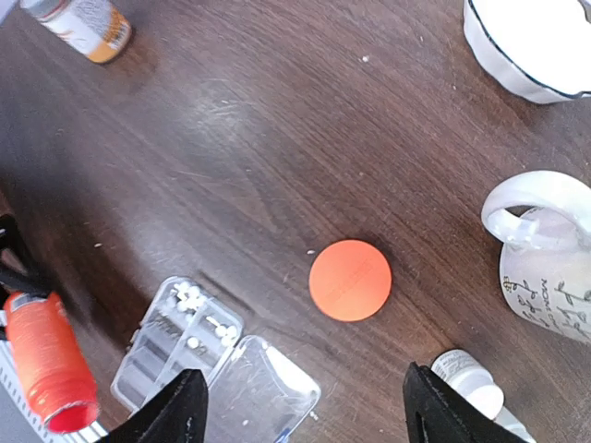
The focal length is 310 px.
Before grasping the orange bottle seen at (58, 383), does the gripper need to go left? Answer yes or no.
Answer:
Yes
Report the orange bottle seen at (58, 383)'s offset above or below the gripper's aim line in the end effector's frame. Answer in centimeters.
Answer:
5.4 cm down
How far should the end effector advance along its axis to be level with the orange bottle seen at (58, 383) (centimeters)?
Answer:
About 1.6 cm
